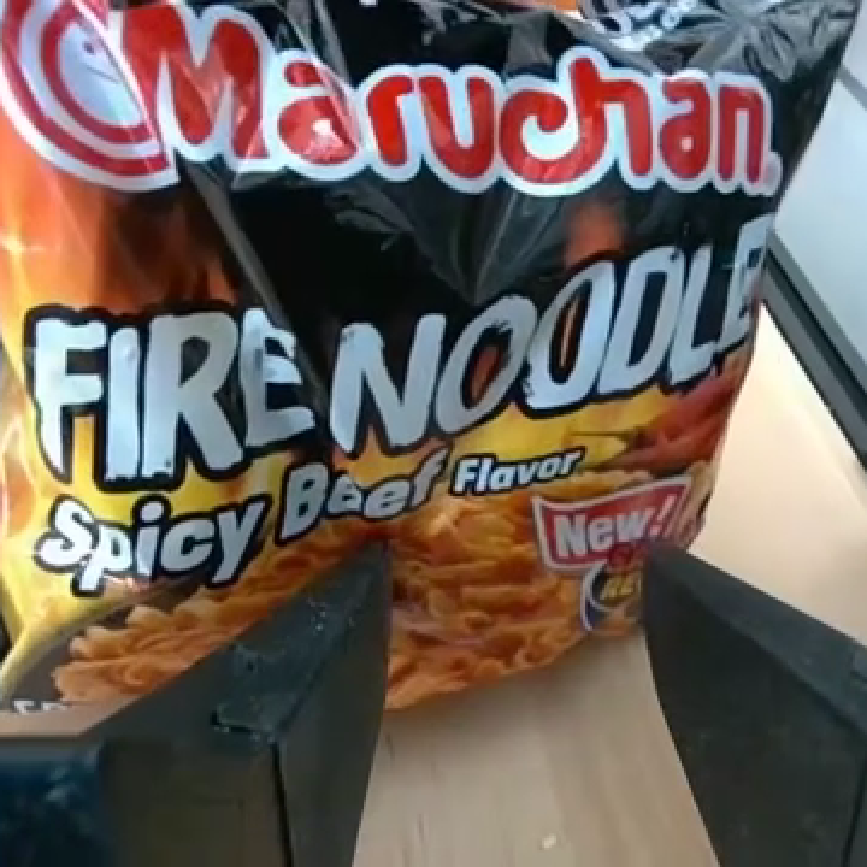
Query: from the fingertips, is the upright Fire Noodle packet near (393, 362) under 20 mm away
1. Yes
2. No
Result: 2. No
